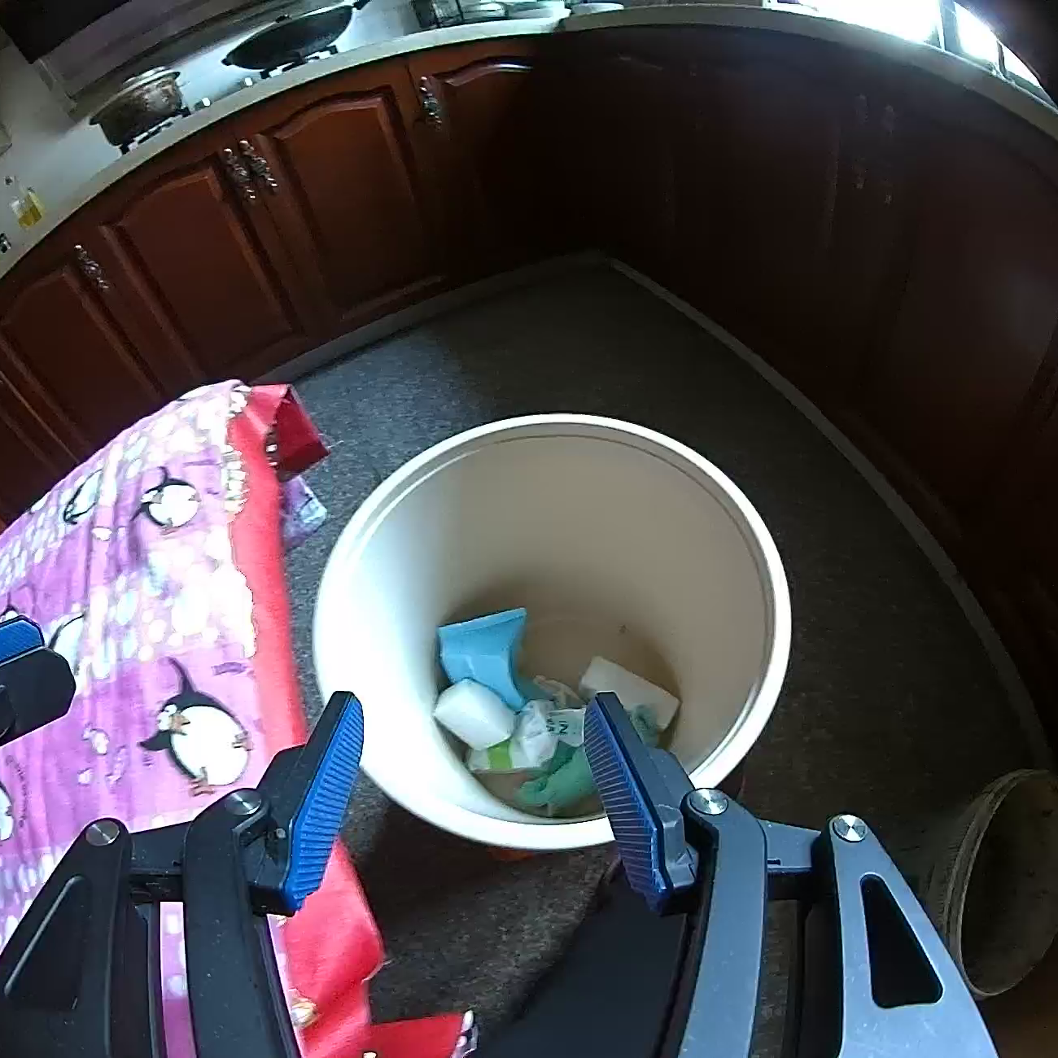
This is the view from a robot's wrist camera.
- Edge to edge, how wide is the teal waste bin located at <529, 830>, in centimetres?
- I'd need a view that shows the teal waste bin, and this one doesn't.
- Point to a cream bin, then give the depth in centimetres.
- <771, 570>, 24.0 cm
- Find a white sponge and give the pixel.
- <474, 716>
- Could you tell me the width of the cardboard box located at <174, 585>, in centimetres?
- I can't find the cardboard box in this picture.
